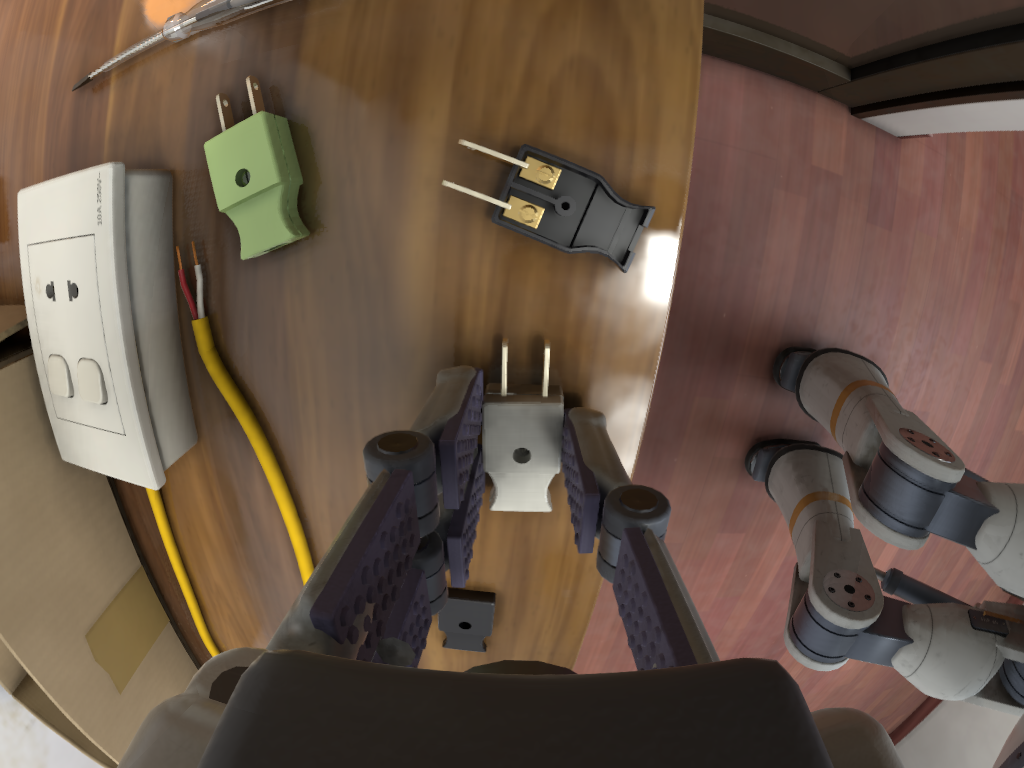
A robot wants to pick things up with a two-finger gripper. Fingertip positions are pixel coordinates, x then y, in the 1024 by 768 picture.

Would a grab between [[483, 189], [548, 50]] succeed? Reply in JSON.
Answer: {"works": false, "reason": "finger_hits_object"}

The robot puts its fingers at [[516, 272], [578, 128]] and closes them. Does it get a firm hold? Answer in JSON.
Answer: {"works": true}

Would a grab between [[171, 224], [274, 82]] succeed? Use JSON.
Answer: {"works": false, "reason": "slips"}

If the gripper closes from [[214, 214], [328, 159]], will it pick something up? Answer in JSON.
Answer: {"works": true}

